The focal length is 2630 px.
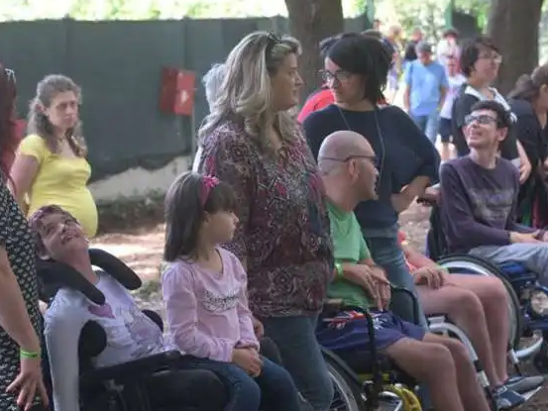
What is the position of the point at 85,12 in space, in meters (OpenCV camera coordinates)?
(-4.50, -4.62, 62.86)

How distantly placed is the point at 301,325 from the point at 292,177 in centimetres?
53

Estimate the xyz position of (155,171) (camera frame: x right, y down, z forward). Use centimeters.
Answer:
(-131, -37, 2893)

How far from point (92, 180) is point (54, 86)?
1483 cm

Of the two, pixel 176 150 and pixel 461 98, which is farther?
pixel 176 150

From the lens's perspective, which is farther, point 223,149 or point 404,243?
point 404,243

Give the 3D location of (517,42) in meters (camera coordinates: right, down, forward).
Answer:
(2.51, -1.69, 27.05)

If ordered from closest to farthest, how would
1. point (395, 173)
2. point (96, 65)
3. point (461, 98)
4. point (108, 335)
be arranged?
point (108, 335), point (395, 173), point (461, 98), point (96, 65)

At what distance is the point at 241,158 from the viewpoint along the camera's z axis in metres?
9.20

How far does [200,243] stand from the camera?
29.1 ft

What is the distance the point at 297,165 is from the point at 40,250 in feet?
3.49

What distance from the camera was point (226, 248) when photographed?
361 inches

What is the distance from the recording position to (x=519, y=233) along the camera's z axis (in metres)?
13.7

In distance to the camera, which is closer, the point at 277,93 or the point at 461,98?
the point at 277,93

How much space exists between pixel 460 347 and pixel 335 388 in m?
0.69

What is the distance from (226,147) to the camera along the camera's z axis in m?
9.20

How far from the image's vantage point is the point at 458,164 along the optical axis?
43.4 feet

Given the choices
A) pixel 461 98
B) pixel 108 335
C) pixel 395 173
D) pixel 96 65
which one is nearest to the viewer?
pixel 108 335

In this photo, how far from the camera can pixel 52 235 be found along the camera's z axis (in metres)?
8.93

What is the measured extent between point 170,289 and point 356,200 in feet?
6.49

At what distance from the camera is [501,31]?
27.3m

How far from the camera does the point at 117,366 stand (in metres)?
8.48

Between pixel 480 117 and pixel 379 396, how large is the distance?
11.4ft
